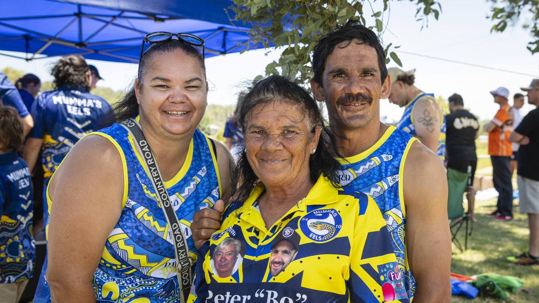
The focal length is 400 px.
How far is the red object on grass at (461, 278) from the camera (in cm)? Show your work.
Opposite edges: (450, 275), (477, 280)
Actual span ≈ 34.2 cm
Apparent span = sqrt((477 - 450)^2 + (280 - 275)^2) = 27 px
Distance from the camera = focal length * actual span / apparent span = 400 * 34.2 / 27 = 506.7 cm
